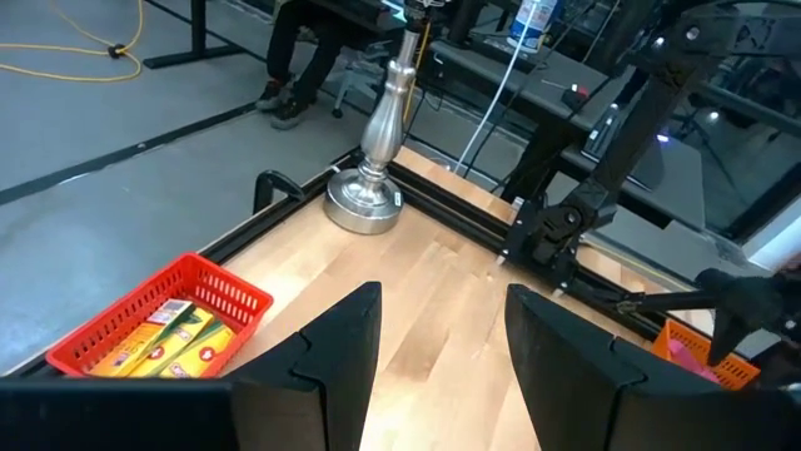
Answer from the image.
distance gripper fingertips→the red tray at [193, 281], in cm?
About 42.3 centimetres.
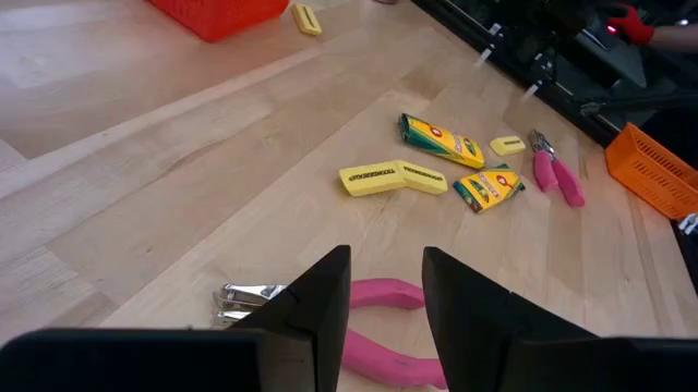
distance gripper fingertips→the yellow oblong packet at [485, 188], in cm?
About 27.9 centimetres.
